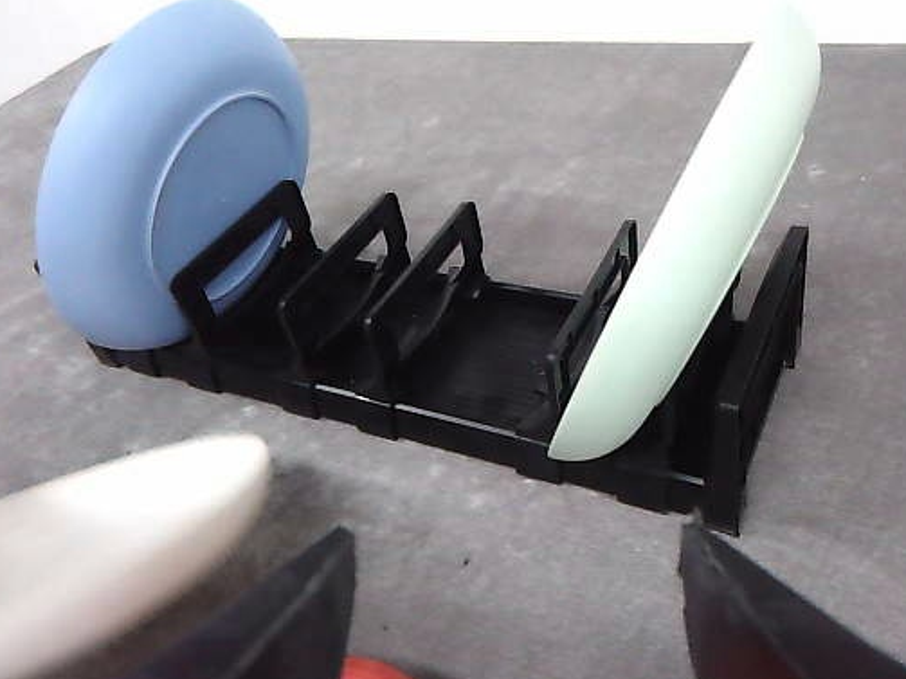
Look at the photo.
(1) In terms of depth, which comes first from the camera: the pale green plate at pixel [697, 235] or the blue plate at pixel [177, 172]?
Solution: The pale green plate
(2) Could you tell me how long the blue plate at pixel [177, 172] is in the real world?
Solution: Around 18.2 cm
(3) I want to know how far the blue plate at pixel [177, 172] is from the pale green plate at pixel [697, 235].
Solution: Around 28.1 cm
